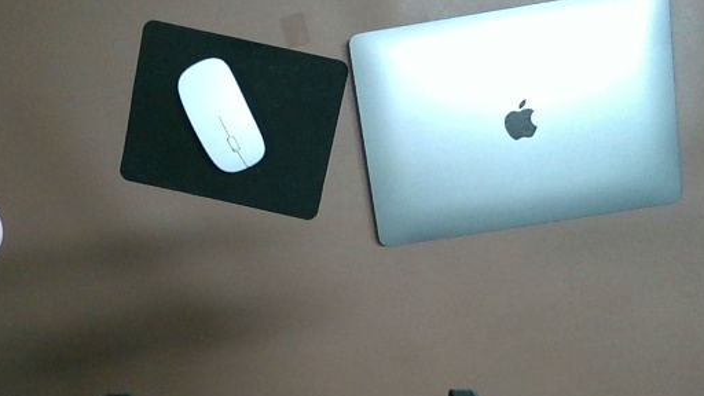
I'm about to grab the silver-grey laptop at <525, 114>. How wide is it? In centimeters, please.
20.8 cm
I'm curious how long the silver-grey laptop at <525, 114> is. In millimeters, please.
301 mm
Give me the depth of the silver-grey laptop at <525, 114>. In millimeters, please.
513 mm
